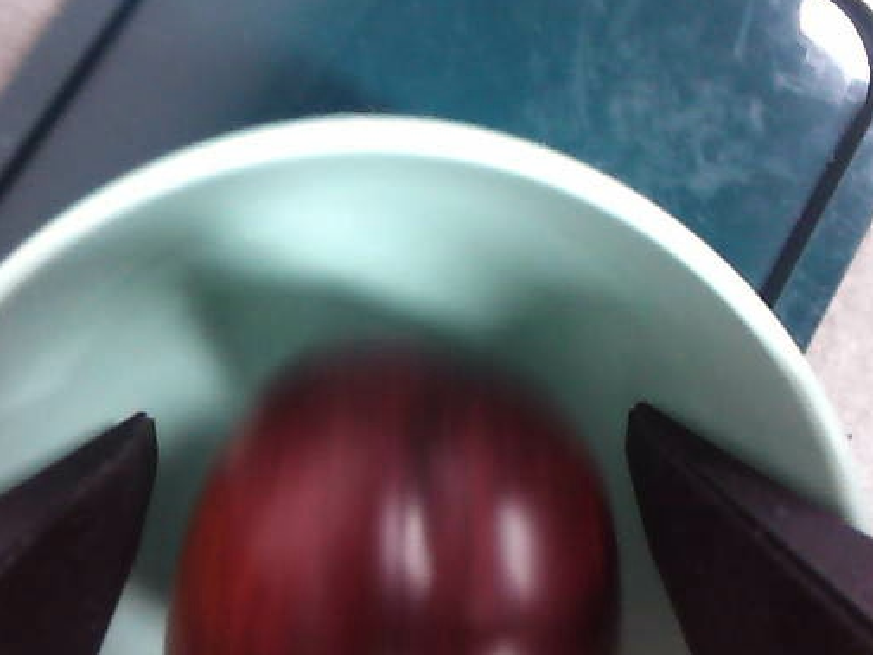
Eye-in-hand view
(1) In the direction the gripper is pointing, how far off is the pale green bowl at pixel (350, 234)? Use millimetres.
Solution: approx. 22 mm
(2) What two moves in the plane at right angles to the fingers would put the TCP in line with the pale green bowl at pixel (350, 234)? Use millimetres.
Solution: left by 9 mm and up by 25 mm
